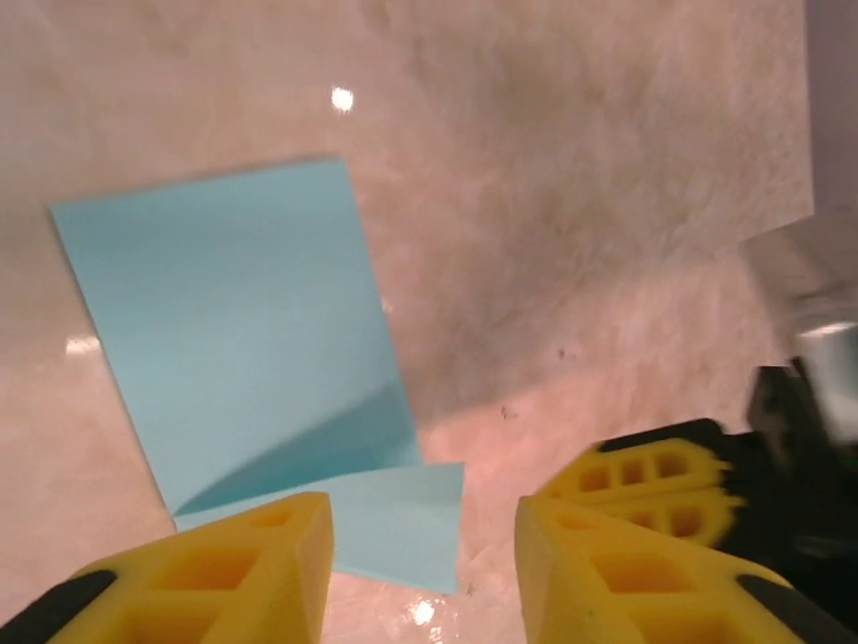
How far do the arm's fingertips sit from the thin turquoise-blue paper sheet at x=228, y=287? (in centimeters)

11.5

